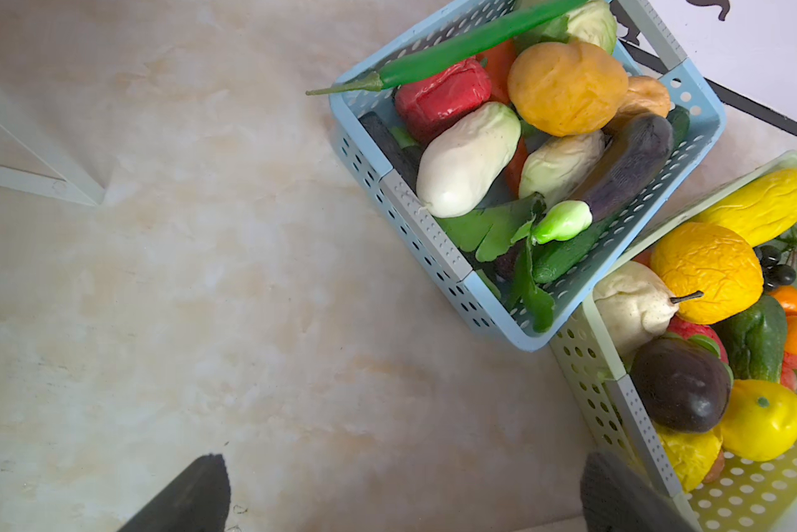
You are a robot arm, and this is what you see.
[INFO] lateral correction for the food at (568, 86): Right.
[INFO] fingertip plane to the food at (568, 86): 25 cm.
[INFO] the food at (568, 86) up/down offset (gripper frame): Up by 4 cm.
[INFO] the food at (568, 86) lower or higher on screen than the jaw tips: Higher.
